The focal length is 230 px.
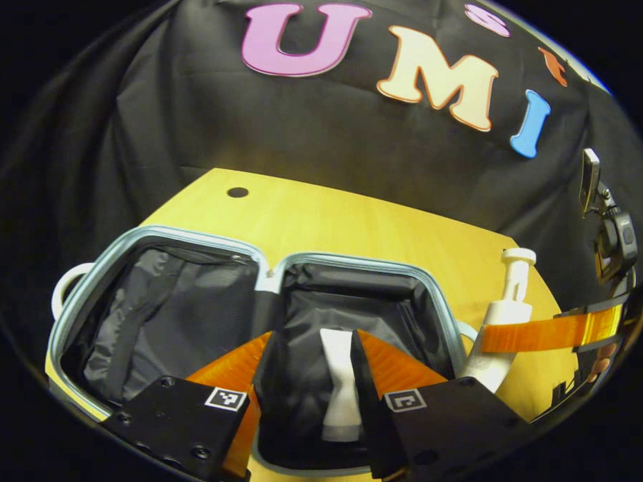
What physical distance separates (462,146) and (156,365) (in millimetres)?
822

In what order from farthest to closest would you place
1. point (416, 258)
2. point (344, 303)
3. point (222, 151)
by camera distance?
point (222, 151) > point (416, 258) > point (344, 303)

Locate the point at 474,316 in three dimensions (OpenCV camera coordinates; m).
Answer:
(0.289, 0.162, 0.338)

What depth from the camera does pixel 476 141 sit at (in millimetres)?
491

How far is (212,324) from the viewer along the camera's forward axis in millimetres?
226

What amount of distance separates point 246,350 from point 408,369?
8.7cm

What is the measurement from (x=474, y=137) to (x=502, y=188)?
9.43 inches

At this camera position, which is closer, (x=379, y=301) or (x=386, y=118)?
(x=379, y=301)

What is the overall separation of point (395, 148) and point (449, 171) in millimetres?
187

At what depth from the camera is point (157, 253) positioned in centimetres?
27.9

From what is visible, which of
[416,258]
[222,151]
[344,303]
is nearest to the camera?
[344,303]

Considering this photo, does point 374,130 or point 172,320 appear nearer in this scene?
point 172,320

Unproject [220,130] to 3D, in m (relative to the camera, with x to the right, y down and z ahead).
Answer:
(-0.292, -0.364, 0.544)

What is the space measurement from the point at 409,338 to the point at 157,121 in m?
0.906

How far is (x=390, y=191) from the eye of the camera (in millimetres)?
645

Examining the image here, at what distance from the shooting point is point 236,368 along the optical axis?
0.089 m

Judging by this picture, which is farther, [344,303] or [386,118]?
[386,118]

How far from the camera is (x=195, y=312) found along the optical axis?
23.3 centimetres

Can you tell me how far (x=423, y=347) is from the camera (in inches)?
10.12

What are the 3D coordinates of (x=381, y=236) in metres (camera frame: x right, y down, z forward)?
(0.135, -0.013, 0.499)

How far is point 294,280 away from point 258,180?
1.417 ft

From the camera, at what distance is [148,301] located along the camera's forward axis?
0.730 ft

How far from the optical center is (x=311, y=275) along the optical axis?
0.304m
